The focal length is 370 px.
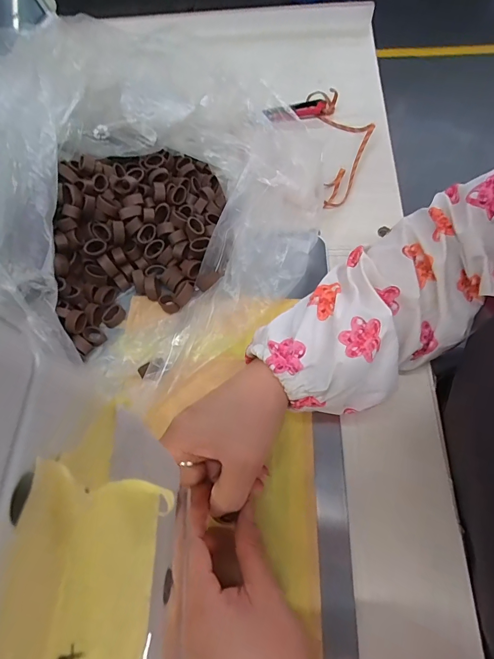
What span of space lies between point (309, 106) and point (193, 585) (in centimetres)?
47.2

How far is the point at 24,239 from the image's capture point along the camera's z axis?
26.8 cm

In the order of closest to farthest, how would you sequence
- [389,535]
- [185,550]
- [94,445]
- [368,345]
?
1. [94,445]
2. [185,550]
3. [368,345]
4. [389,535]

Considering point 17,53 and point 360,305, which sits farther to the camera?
point 17,53

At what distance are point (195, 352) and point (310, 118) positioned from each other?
1.033ft

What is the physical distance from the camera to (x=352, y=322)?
0.237m

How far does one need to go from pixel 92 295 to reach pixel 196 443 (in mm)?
181

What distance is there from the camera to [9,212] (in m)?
0.270

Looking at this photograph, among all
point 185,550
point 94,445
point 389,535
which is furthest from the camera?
point 389,535

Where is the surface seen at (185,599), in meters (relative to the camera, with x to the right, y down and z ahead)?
(-0.032, 0.138, 0.191)

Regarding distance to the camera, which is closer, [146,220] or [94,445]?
[94,445]

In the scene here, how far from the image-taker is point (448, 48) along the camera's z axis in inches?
75.67

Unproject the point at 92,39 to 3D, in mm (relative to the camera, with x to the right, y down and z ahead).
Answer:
(-169, -318, 409)

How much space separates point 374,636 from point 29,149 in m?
0.436

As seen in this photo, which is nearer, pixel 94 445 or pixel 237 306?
pixel 94 445

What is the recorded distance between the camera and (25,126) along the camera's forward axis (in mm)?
323

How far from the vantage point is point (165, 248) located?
1.130 ft

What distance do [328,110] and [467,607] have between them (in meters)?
0.478

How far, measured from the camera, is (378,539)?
0.267 metres

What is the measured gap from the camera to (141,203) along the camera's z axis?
34.5 cm

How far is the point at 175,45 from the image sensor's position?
41.1 centimetres

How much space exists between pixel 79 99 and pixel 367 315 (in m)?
0.347

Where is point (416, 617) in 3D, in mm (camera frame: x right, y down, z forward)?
(109, 185, 240)
